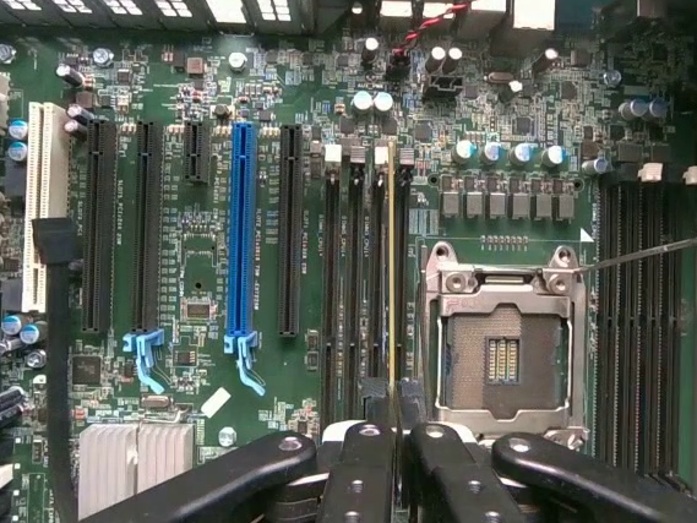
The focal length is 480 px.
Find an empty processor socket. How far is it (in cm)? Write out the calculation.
Location: (501, 352)
Opposite edges: (441, 339), (584, 340)
Span in pixels = √((584 - 441)² + (340 - 339)²) = 143 px
Physical span ≈ 6.6 cm
Distance = focal length · physical span / span in pixels = 480 · 6.6 / 143 = 22.2 cm
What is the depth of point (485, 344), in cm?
21.4
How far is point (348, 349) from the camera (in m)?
0.21
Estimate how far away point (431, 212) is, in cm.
21.7
